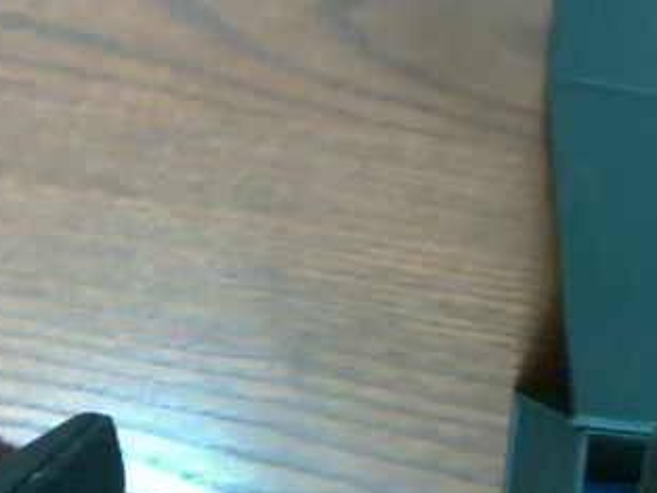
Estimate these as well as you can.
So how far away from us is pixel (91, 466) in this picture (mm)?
92 millimetres

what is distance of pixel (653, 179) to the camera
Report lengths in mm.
321 millimetres

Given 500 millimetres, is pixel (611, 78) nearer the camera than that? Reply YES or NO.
YES

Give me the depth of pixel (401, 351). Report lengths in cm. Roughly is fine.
34 centimetres

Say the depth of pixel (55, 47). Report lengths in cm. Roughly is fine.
35 centimetres

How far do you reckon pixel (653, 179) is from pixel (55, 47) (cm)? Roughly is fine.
30 centimetres

